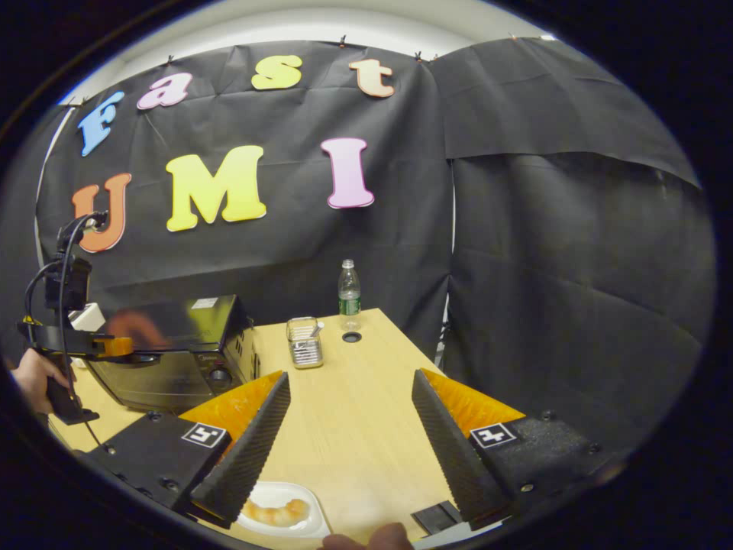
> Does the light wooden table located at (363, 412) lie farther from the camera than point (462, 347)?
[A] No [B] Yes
A
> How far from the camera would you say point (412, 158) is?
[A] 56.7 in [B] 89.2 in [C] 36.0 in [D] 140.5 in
C
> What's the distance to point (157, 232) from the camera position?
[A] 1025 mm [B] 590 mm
B
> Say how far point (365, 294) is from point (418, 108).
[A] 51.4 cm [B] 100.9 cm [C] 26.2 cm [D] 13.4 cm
B
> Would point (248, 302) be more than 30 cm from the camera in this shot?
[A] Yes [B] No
A
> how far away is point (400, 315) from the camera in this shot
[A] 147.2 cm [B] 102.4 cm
B
